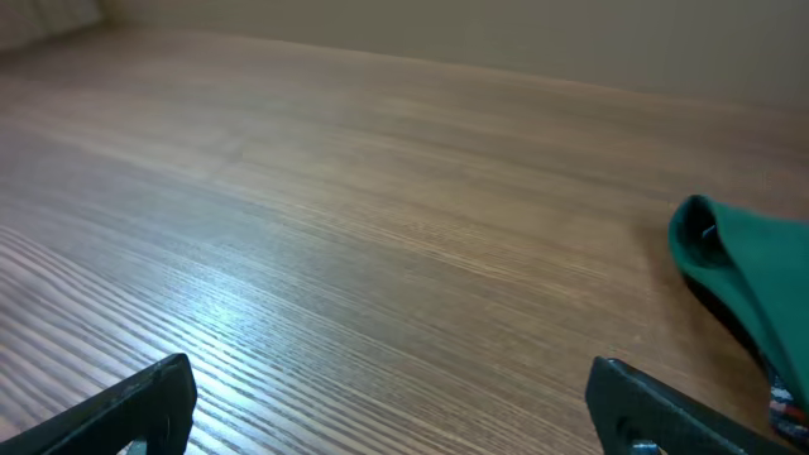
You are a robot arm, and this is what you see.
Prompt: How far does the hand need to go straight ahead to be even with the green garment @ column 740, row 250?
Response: 15.5 cm.

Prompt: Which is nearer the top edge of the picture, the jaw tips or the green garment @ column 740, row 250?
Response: The green garment @ column 740, row 250.

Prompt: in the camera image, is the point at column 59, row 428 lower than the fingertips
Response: Yes.

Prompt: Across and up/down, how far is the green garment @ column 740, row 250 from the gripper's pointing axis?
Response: Right: 21.2 cm, then down: 4.9 cm.

